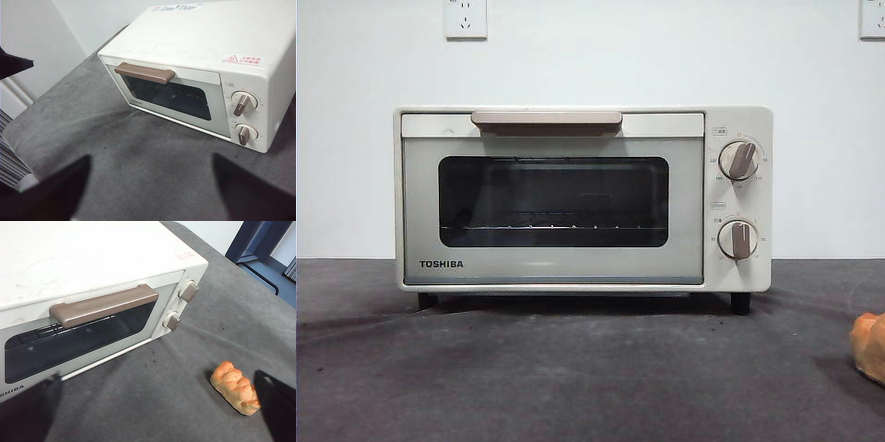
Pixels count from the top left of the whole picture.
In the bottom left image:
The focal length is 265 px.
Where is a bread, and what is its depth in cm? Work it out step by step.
Location: (234, 387)
Edges: (225, 400), (247, 378)
Size in pixels = sqrt((247 - 225)**2 + (400 - 378)**2) = 31 px
Physical size ~ 5.8 cm
Distance from the camera = focal length * physical size / size in pixels = 265 * 5.8 / 31 = 49.6 cm
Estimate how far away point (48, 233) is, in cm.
33.5
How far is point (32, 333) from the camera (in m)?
0.28
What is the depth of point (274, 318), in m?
0.82
